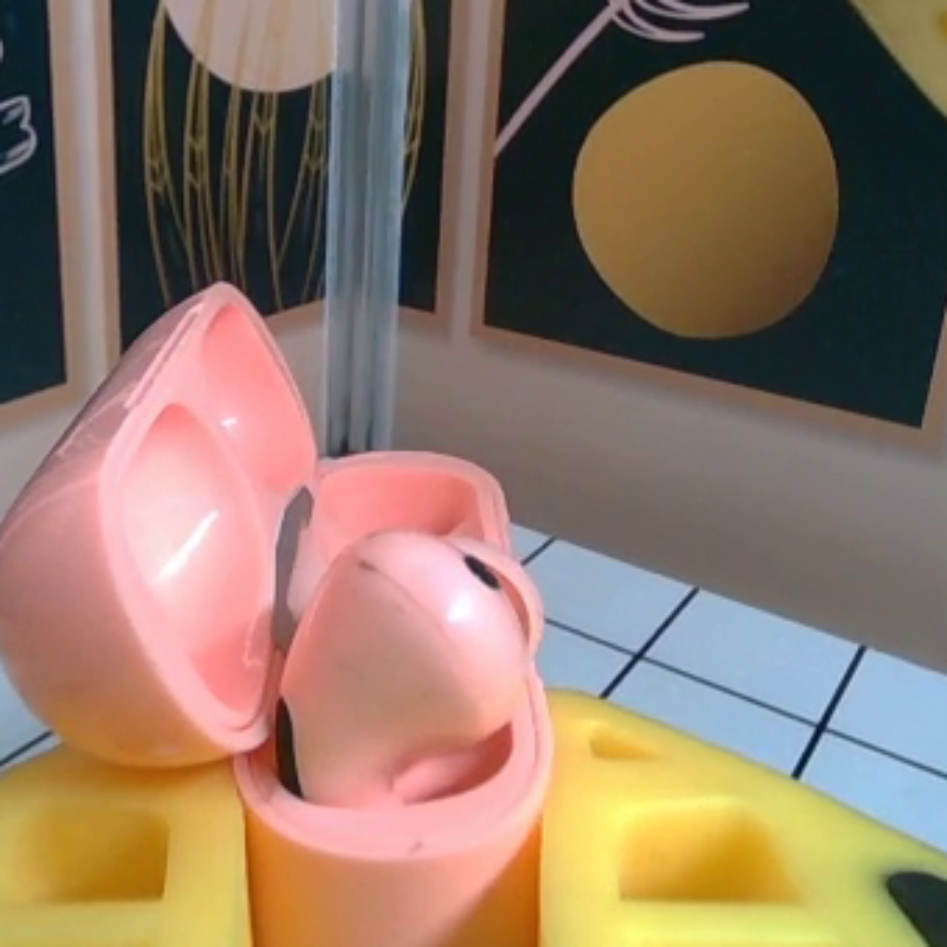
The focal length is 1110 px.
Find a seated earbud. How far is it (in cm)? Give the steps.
Pixel: (408, 658)
Edges: (383, 803), (428, 537)
Apparent size = √((428 − 383)² + (803 − 537)²) = 270 px
Actual size ≈ 1.7 cm
Distance from the camera = focal length × actual size ÷ apparent size = 1110 × 1.7 ÷ 270 = 7.0 cm
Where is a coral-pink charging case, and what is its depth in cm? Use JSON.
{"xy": [129, 577], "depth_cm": 6.3}
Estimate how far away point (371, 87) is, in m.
0.812
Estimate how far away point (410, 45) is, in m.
0.807
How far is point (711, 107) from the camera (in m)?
0.692
